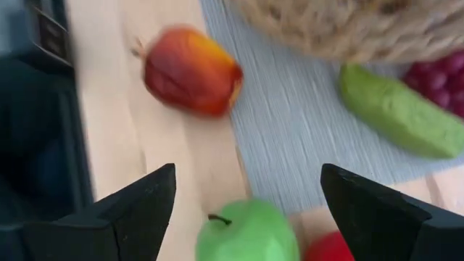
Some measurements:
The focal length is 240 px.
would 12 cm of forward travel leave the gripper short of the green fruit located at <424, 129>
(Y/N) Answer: N
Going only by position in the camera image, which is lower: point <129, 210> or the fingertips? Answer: point <129, 210>
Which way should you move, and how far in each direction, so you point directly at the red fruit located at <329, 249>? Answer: 7.2 cm to the right, 10.4 cm down
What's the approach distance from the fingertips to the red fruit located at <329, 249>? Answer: approx. 5.1 cm
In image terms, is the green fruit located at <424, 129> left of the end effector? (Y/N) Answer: N
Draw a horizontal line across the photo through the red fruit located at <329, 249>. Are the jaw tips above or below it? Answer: above
